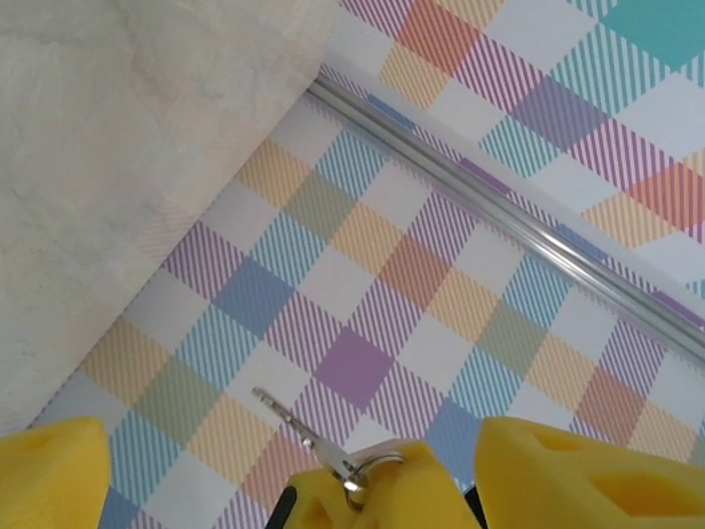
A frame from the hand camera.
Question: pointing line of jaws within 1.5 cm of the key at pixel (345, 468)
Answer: Nope

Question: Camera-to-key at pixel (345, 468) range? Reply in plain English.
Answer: Its depth is about 12.4 cm.

